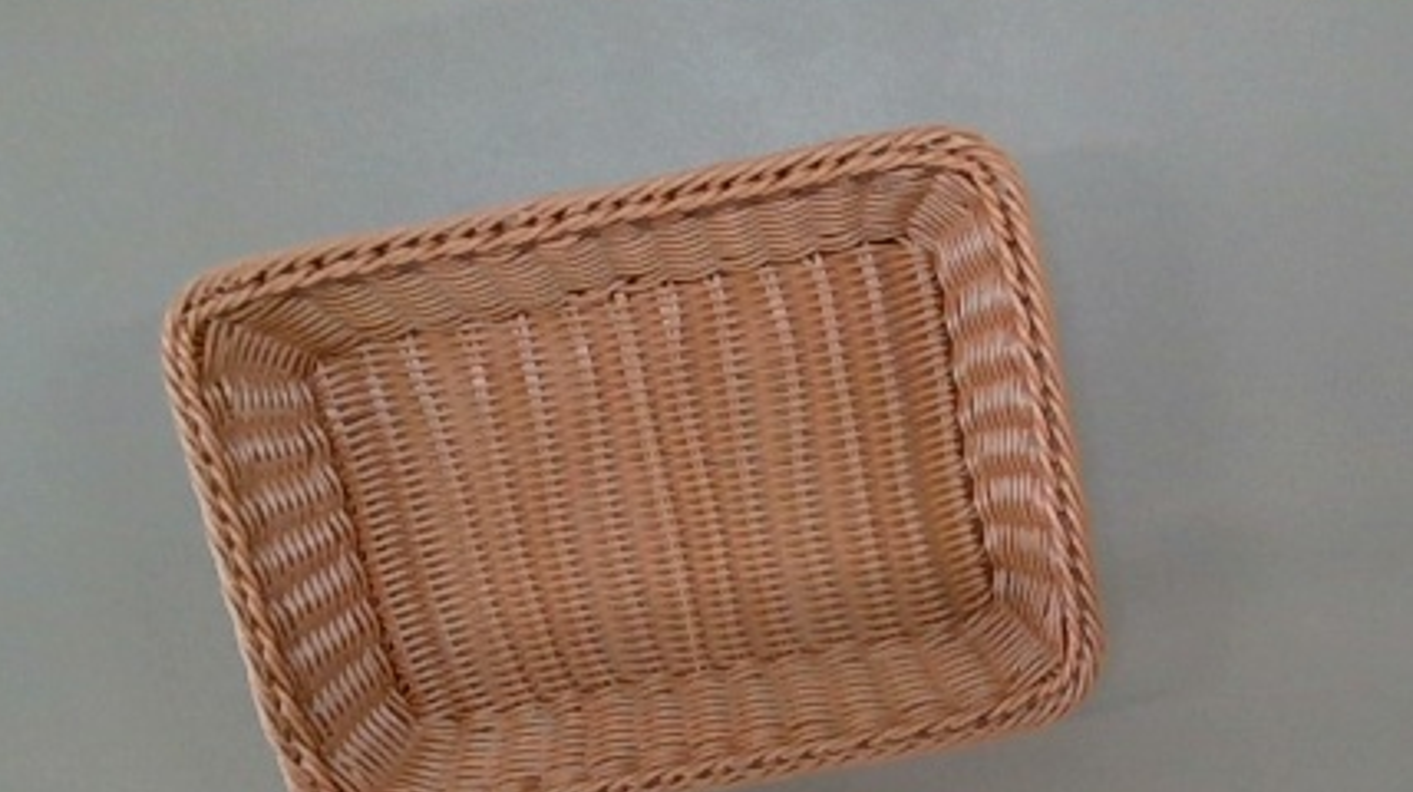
<question>To pick up the brown wicker basket at column 661, row 483, how wide is it across? (in centimeters)</question>
<answer>23.8</answer>
<question>How long is the brown wicker basket at column 661, row 483, as best you can tell? (in centimeters)</question>
<answer>34.0</answer>
<question>Report the depth value at the brown wicker basket at column 661, row 483. (in centimeters)</question>
<answer>56.0</answer>
